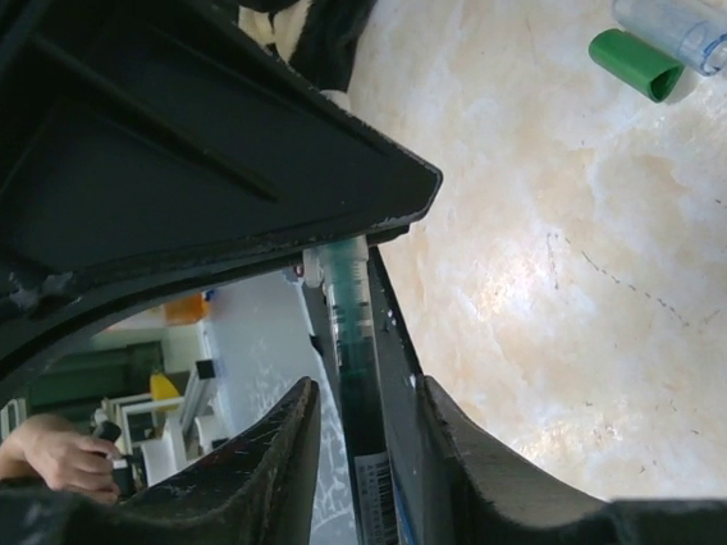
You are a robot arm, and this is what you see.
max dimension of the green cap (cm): 3
